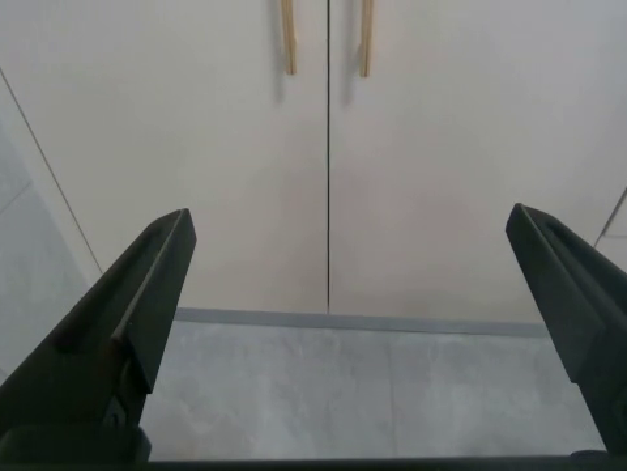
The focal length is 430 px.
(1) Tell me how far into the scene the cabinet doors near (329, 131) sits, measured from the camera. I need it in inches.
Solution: about 20.4 inches
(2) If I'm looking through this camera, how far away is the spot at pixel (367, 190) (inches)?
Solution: about 22.6 inches
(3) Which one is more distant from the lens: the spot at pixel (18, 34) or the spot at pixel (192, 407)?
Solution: the spot at pixel (192, 407)
